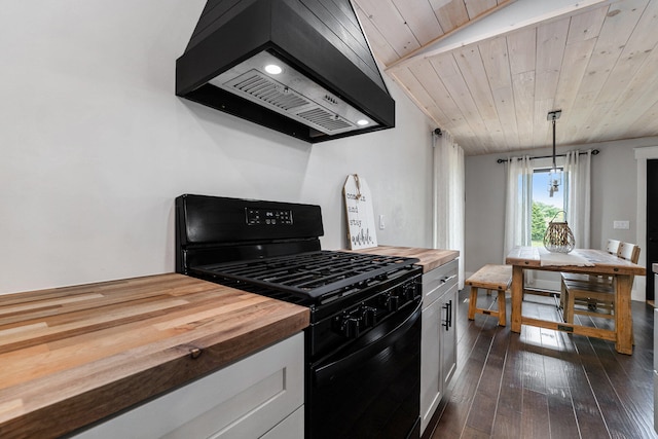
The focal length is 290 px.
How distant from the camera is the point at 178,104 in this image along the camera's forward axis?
3.49 feet

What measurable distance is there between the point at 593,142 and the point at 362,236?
471cm

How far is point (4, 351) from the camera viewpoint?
0.42 metres

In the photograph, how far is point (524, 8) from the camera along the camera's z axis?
1776 millimetres

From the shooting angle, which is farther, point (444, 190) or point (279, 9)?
point (444, 190)

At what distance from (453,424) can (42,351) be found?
1825 mm

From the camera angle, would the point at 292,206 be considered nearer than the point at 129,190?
No

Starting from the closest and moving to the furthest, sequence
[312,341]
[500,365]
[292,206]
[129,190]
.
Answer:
[312,341] → [129,190] → [292,206] → [500,365]

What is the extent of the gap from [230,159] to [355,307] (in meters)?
0.84

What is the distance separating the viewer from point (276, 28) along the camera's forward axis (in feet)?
2.52

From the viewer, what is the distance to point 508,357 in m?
2.29

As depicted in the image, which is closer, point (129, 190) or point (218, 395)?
point (218, 395)

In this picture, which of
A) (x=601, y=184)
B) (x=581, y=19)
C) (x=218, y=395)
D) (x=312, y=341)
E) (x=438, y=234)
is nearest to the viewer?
(x=218, y=395)

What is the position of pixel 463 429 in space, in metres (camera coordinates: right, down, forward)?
(0.71, 1.11, 1.51)

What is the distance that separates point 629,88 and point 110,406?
161 inches

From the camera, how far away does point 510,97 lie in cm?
281

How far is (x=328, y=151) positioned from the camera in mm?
1820

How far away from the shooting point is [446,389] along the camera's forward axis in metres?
1.82

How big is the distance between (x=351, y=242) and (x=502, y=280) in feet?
6.94

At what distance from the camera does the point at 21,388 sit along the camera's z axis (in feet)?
1.08

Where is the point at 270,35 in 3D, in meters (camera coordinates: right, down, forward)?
(-0.15, -0.49, 0.76)

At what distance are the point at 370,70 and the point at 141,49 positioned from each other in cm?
91

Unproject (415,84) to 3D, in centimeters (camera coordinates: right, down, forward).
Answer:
(81, -125, 266)
